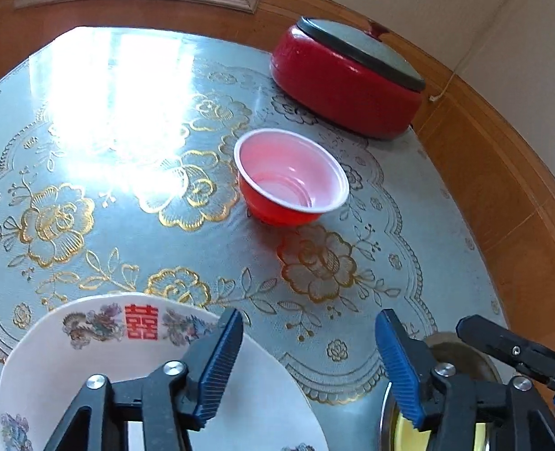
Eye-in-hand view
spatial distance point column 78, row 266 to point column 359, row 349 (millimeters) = 258
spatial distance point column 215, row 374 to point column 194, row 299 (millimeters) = 134
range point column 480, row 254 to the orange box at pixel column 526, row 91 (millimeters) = Not visible
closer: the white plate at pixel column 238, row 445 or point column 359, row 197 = white plate at pixel column 238, row 445
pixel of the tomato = Tomato not visible
